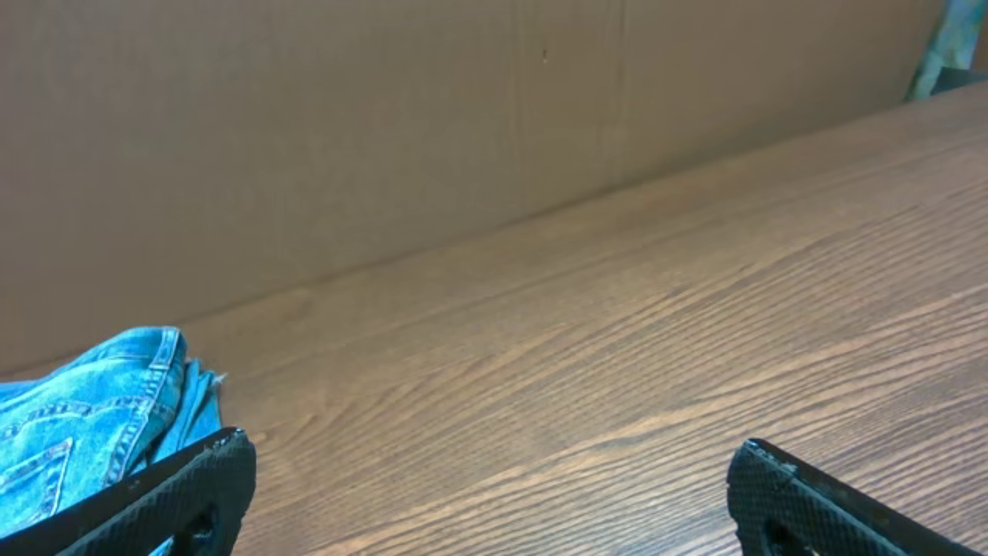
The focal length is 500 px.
Lining my fingers up with the welt pocket seen at (33, 478) takes a sideways move of 0.284 meters to the left.
Measured at the fingertips, my distance to the denim seen at (111, 414) is 0.363 meters.
The forward offset of the welt pocket seen at (33, 478) from the gripper's fingertips along the gripper's pointing direction is 0.149 meters.
